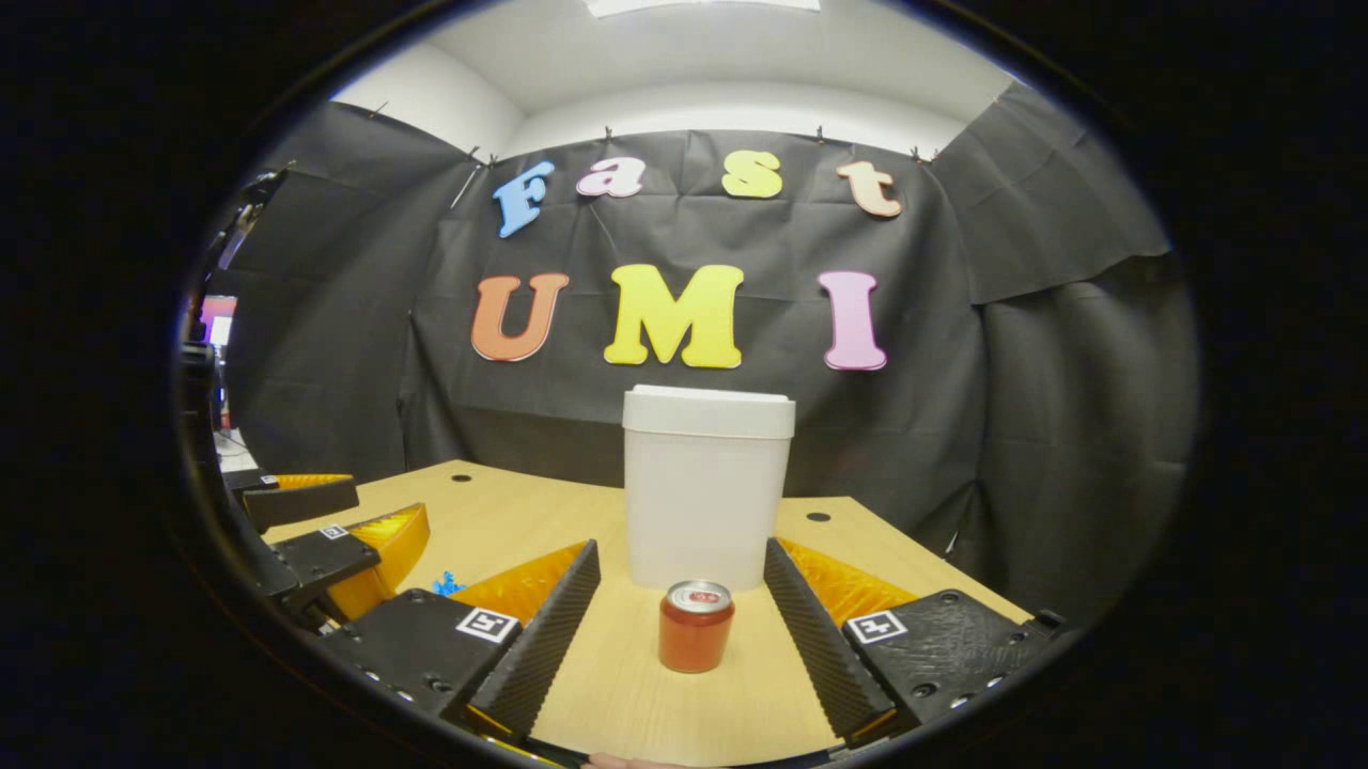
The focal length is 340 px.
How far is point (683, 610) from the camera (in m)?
0.230
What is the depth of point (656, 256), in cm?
86.7
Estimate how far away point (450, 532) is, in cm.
45.2
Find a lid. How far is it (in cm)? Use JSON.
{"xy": [663, 409], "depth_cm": 37.2}
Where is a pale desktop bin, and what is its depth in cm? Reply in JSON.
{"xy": [710, 436], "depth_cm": 37.2}
